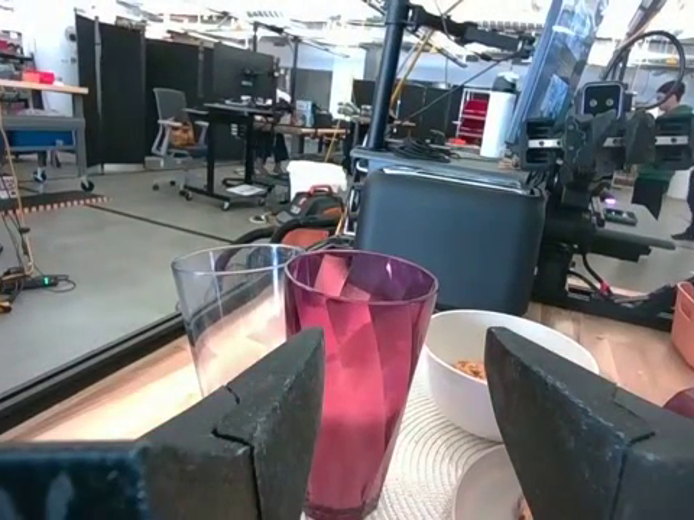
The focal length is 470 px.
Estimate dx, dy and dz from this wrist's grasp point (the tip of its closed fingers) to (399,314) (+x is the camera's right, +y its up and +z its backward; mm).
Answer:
(13, -8, -129)

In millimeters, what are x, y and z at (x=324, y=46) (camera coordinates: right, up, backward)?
(-246, 2382, -5246)

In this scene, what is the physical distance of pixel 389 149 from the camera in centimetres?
128.6

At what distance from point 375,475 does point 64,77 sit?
5719 mm

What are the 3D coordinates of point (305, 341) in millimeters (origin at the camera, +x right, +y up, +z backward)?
(-8, -17, -95)

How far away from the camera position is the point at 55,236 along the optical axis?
348.9cm

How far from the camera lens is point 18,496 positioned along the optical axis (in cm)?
3.7

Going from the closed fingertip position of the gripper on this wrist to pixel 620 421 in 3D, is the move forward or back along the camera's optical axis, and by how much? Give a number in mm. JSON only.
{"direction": "back", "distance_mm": 48}

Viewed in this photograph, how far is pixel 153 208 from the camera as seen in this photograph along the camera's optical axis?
458.3 centimetres

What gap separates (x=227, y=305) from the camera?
29.5 cm

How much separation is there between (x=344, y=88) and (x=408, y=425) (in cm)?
535.2

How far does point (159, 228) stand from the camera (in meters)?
3.990

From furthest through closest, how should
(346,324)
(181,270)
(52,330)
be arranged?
(52,330), (181,270), (346,324)

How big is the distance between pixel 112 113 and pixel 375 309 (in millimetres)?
5885

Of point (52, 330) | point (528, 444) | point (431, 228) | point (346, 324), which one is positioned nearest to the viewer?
point (528, 444)

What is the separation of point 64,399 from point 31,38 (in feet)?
17.660

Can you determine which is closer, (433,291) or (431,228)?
(433,291)

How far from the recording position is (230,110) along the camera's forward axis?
4890 millimetres

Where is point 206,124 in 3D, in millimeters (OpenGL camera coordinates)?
(-1632, 1569, -5499)

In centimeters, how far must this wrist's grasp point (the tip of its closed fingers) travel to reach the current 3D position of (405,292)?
18.4

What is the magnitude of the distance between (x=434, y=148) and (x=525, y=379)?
1.326m

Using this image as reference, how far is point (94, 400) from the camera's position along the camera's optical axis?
37.8cm

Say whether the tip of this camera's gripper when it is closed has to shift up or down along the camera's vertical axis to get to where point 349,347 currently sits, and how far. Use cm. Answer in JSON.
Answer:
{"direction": "down", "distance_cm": 2.5}

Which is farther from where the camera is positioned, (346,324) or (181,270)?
(181,270)

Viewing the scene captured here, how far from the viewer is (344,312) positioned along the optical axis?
0.763 feet

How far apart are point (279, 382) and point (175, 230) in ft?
13.727

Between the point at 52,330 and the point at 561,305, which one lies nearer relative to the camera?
the point at 561,305
